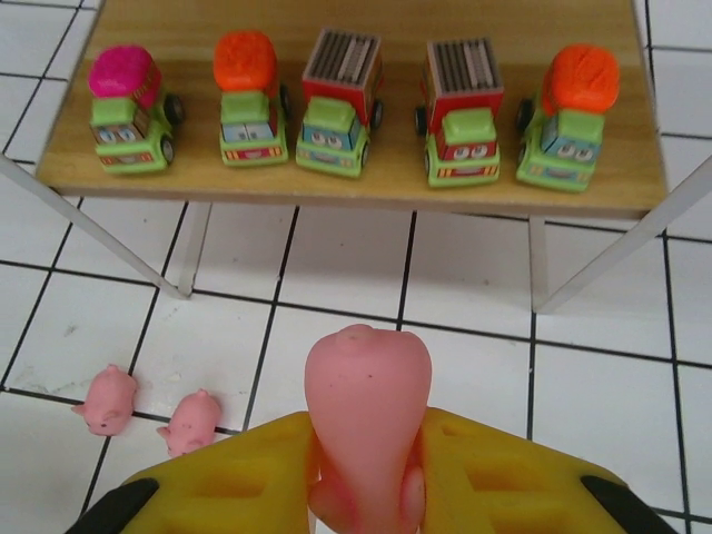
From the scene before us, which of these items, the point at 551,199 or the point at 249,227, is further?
the point at 249,227

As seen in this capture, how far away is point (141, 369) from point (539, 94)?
1.067ft

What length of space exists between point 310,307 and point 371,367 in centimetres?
27.0

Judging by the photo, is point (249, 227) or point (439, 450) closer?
point (439, 450)

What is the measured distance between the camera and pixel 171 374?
33.6 centimetres

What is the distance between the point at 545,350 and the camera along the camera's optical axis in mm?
323

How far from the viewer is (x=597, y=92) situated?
0.163 metres

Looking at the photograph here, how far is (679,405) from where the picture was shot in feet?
0.998

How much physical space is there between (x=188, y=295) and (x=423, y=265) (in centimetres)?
19.1

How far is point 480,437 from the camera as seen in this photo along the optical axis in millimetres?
75

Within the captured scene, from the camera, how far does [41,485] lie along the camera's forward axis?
0.313 m

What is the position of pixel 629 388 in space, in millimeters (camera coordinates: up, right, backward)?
(-84, 195, -310)

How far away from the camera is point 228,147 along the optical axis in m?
0.191

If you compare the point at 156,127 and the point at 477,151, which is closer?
the point at 477,151

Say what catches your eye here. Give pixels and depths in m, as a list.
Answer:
- orange-topped truck (247,95): 0.181 m
- pink pig (367,428): 0.079 m
- magenta-topped truck (128,95): 0.185 m

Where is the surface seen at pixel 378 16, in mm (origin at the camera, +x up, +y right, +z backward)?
(136, 12, -232)

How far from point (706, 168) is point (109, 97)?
9.15 inches

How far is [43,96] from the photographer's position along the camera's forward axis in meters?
0.443
